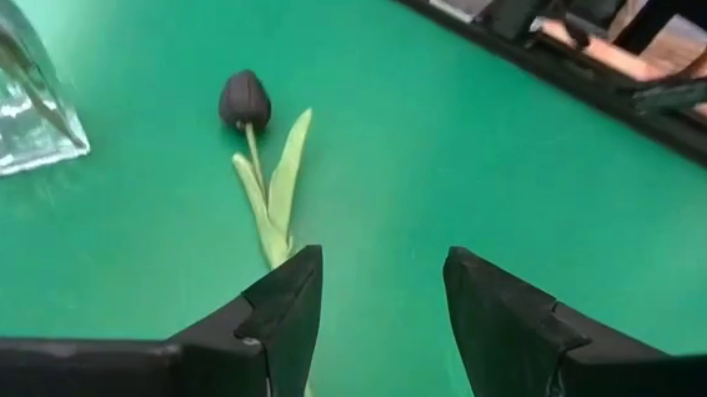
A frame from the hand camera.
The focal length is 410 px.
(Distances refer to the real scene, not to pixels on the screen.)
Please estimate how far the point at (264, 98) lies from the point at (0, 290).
About 172 millimeters, straight-line.

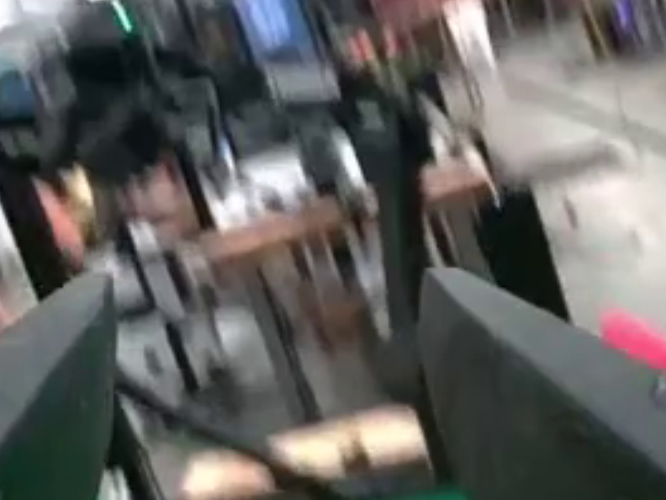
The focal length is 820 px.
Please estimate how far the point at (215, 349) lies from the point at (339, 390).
About 640 millimeters, straight-line.

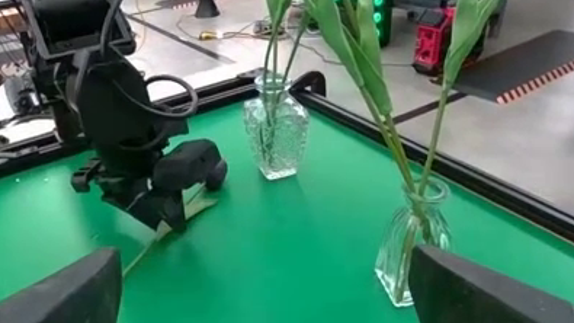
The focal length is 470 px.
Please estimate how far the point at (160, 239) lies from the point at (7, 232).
About 210 millimeters, straight-line.

